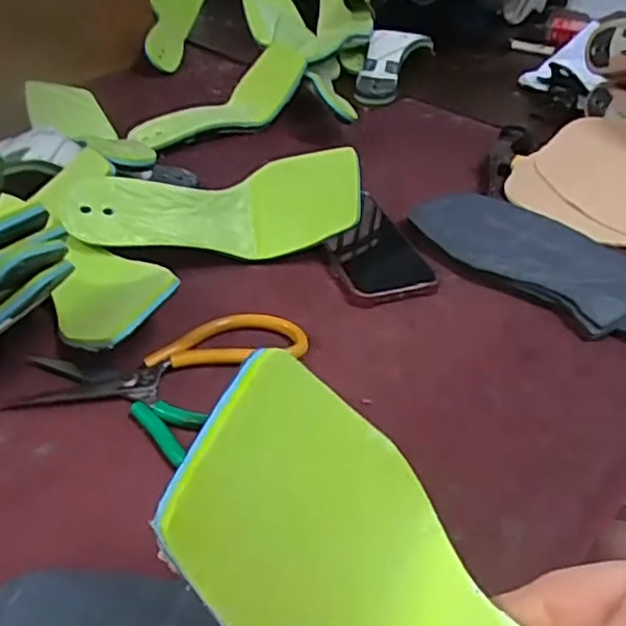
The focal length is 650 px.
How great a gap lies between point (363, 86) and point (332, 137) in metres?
0.135

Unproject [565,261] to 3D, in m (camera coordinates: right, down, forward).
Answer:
(0.209, -0.043, 0.542)

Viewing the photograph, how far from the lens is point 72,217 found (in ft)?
1.599

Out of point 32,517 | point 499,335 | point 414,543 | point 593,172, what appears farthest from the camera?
point 593,172

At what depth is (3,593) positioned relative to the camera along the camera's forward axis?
319 mm

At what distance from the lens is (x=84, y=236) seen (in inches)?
19.13

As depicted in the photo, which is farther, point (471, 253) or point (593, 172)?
point (593, 172)

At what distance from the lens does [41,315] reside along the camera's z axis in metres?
0.471

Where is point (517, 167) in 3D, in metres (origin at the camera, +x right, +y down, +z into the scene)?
(0.208, -0.147, 0.664)

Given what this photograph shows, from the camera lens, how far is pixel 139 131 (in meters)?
0.693

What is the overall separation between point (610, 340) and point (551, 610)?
1.031 feet

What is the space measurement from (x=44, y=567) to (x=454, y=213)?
1.359ft

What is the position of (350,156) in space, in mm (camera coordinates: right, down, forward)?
(31, -127, 531)

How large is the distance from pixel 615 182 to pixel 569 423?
322mm

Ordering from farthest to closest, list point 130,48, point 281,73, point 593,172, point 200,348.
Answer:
point 130,48 → point 281,73 → point 593,172 → point 200,348

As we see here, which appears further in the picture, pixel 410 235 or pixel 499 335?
pixel 410 235

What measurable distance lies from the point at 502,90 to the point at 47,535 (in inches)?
30.53

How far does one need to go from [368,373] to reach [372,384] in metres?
0.011

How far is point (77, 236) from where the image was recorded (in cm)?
48.5

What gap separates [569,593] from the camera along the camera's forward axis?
20.9cm

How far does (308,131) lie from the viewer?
29.05 inches

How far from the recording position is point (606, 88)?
74.5 centimetres

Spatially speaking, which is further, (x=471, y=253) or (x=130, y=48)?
(x=130, y=48)
